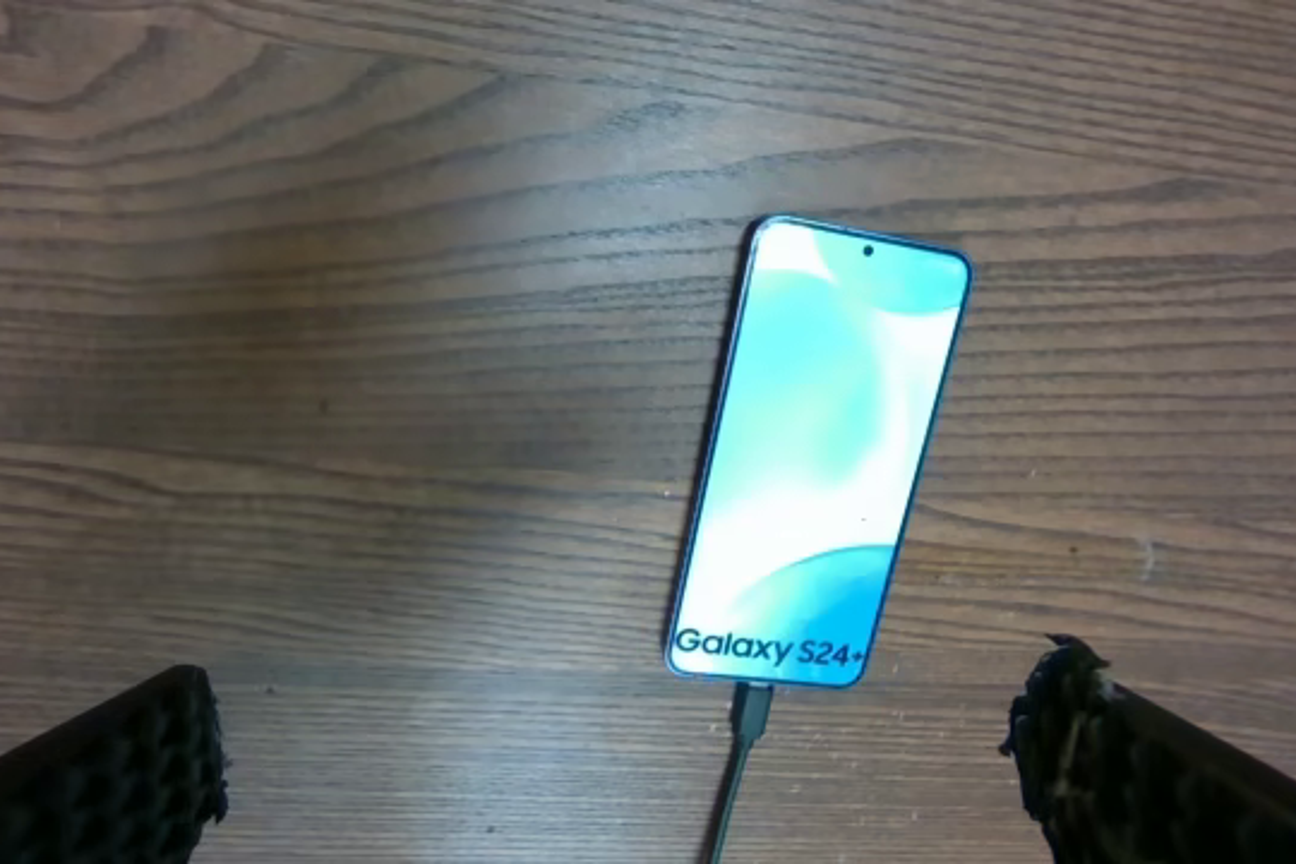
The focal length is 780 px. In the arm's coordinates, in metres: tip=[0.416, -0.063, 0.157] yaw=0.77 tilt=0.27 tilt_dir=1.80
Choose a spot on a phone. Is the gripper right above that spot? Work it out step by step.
Phone: at (850, 296)
Where the gripper would land: (524, 428)
Gap right in the image ≈ 0.103 m
Gap up in the image ≈ 0.043 m
Image right, in the arm's axes = (cos(yaw), sin(yaw)) = (cos(0.77), sin(0.77)) = (0.718, 0.696)
Image up, in the arm's axes = (-sin(yaw), cos(yaw)) = (-0.696, 0.718)
Move = gap right × image right + gap up × image up = 0.103 × (0.718, 0.696) + 0.043 × (-0.696, 0.718) = (0.044, 0.103) m
New position = tip + move = (0.416, -0.063) + (0.044, 0.103) = (0.460, 0.040) m
Distance to move = √(0.044² + 0.103²) = 0.112 m
Lined up (within 0.02 m)? 0.112 ≥ 0.02, so no
